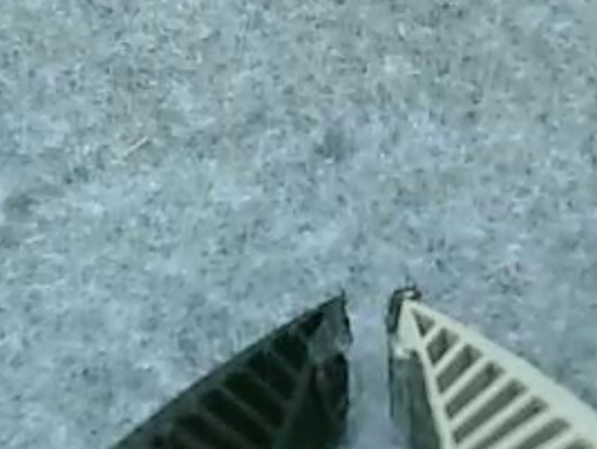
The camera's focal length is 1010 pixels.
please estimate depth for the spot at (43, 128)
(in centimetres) 14.5 centimetres
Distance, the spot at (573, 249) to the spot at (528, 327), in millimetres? 11 millimetres
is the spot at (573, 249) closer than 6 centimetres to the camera No
